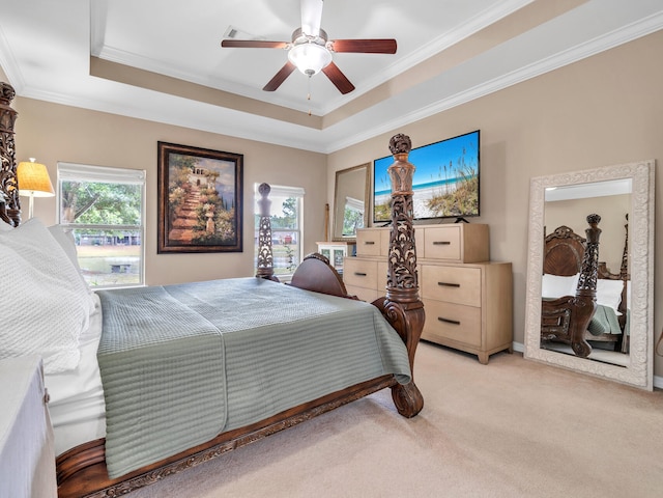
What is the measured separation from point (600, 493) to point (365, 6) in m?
3.34

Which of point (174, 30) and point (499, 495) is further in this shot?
point (174, 30)

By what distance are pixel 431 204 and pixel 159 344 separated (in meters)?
3.26

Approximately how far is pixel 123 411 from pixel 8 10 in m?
2.93

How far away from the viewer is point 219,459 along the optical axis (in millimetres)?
1618

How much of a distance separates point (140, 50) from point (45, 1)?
1.04 m

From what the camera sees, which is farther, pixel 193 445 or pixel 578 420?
pixel 578 420

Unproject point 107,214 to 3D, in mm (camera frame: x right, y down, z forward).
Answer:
(-2647, -410, 3906)

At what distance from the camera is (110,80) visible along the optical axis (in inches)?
128

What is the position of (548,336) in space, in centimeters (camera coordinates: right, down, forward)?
(184, 74, 281)

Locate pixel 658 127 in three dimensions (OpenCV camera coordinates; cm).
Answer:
(233, -87, 236)

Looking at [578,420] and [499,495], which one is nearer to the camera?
[499,495]

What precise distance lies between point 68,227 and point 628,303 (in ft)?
17.3

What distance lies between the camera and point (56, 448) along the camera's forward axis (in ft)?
3.43

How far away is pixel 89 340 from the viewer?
126cm

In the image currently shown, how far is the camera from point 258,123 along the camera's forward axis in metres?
4.45

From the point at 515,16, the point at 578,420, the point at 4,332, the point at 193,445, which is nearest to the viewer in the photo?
the point at 4,332

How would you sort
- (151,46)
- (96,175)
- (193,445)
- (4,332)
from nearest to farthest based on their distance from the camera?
(4,332) < (193,445) < (151,46) < (96,175)

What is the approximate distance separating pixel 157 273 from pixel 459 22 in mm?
4124

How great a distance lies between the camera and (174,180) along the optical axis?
4.19 m

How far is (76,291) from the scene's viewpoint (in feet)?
4.27

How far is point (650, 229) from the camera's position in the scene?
2.33 meters

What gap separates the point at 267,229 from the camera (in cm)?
353
